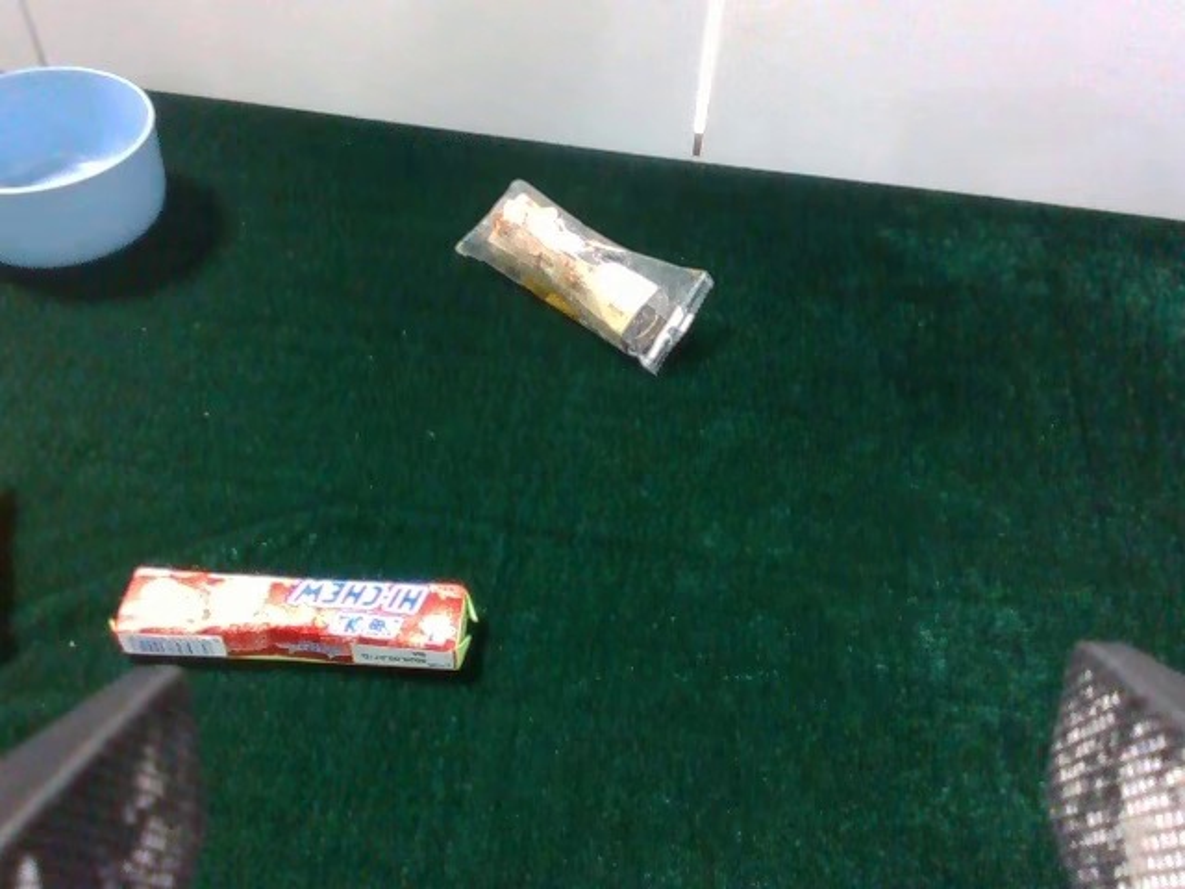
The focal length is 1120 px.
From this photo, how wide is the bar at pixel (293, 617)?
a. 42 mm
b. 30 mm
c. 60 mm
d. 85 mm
b.
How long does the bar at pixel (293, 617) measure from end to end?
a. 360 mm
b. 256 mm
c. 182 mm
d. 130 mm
d.
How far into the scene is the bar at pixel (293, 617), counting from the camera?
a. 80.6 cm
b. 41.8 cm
b.
